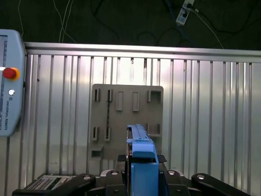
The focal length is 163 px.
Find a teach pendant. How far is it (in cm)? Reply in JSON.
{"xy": [10, 102], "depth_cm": 44.1}
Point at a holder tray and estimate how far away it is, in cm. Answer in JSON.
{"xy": [126, 110], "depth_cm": 47.1}
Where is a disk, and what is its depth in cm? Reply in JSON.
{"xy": [141, 149], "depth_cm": 12.9}
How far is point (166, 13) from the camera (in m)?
1.322
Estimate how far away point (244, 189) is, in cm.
47.4
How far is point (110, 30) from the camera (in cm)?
132.5
